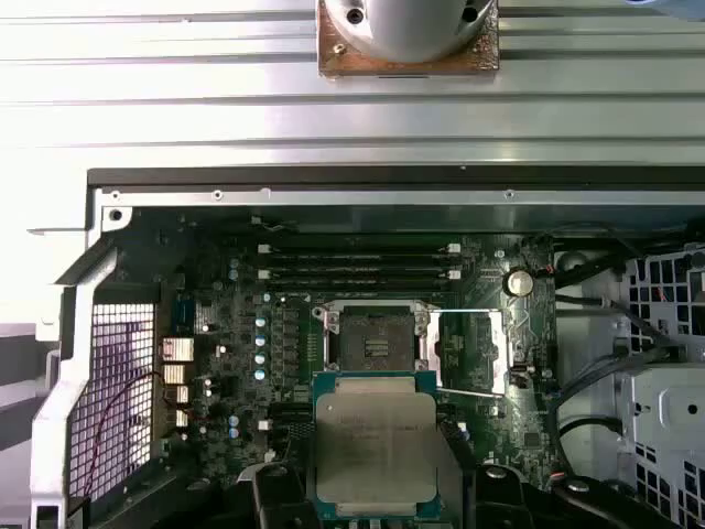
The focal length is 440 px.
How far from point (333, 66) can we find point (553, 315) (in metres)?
0.278

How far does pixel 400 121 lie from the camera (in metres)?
0.381

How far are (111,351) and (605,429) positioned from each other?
0.372 meters

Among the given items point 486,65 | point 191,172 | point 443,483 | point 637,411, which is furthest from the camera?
point 486,65

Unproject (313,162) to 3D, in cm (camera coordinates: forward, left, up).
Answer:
(37.8, 3.2, 9.2)

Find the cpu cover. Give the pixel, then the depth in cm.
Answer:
[467, 351], 34.6 cm

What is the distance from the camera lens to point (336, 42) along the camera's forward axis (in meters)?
0.376

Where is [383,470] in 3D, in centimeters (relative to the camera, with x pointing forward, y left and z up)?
(15.2, -1.2, -7.0)

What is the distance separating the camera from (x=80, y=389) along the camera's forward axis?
213 millimetres

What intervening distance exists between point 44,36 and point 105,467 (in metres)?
0.376

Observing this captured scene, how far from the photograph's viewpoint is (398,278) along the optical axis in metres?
0.349

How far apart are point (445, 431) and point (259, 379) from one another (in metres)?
0.228

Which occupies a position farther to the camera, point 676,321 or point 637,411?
point 676,321

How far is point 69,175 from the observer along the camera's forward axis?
0.210 m

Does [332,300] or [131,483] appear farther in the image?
[332,300]

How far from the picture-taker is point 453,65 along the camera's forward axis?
372mm

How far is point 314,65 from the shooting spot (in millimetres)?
387

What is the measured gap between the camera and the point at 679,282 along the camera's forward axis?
0.297 meters
